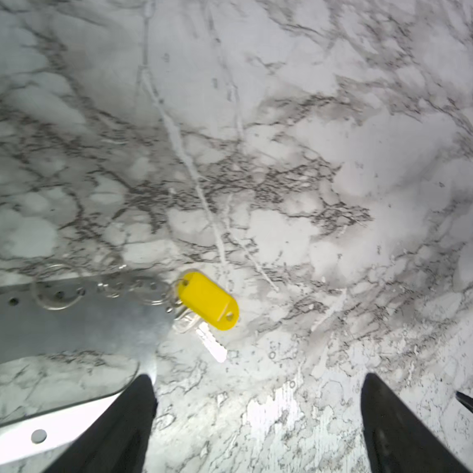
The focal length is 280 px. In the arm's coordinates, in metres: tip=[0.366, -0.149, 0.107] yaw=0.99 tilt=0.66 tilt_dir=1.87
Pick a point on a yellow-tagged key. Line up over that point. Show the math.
Yellow-tagged key: at (200, 294)
Going straight down, the gripper lands at: (185, 317)
Gap right in the picture ≈ 0.010 m
Gap up in the picture ≈ 0.015 m
Picture right, in the arm's axes = (cos(yaw), sin(yaw)) = (cos(0.99), sin(0.99)) = (0.549, 0.836)
Picture up, in the arm's axes = (-sin(yaw), cos(yaw)) = (-0.836, 0.549)
Move = gap right · picture right + gap up · picture up = 0.010 · (0.549, 0.836) + 0.015 · (-0.836, 0.549) = (-0.007, 0.017) m
New position = tip + move = (0.366, -0.149) + (-0.007, 0.017) = (0.359, -0.132) m
Length of the move = √((-0.007)² + 0.017²) = 0.018 m
Lined up before moving (within 0.02 m)? 0.018 < 0.02, so yes
